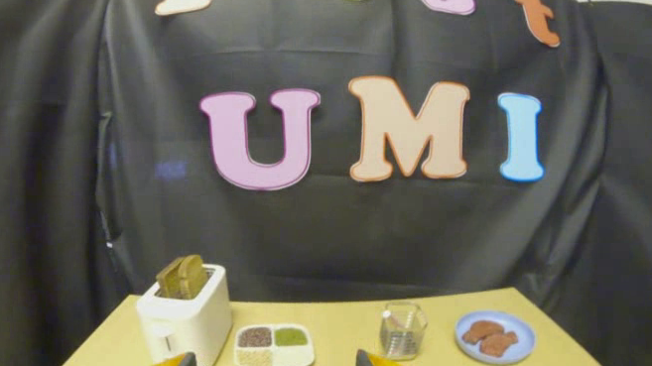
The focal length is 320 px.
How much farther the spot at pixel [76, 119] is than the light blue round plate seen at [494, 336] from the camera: 15.5 centimeters.
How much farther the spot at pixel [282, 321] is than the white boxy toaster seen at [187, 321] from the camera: 21.6 centimeters.
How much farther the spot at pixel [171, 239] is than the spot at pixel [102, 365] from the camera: 42.8 centimeters.
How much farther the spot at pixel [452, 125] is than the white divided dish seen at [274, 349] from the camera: 32.2 centimeters.
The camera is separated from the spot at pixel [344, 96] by 81.2 centimeters.
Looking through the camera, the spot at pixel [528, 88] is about 85.9 centimeters away.
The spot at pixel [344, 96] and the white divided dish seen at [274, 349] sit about 68.7 centimeters from each other.
